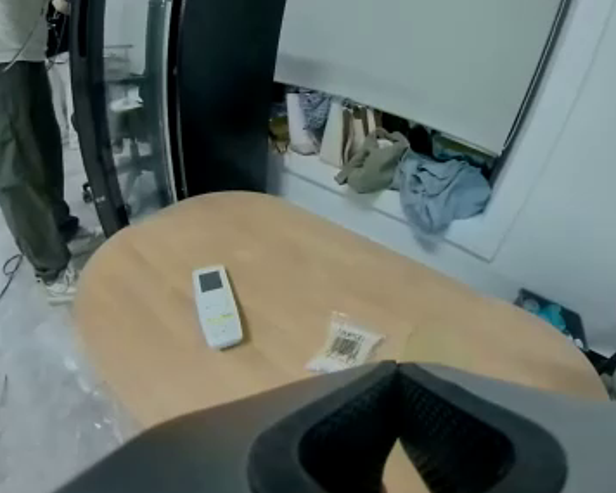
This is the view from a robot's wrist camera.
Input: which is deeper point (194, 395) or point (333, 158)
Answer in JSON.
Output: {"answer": "point (333, 158)"}
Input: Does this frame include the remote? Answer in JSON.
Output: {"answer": true}
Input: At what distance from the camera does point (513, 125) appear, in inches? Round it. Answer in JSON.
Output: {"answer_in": 27}
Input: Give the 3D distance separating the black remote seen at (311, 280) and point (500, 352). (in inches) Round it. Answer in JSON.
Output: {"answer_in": null}
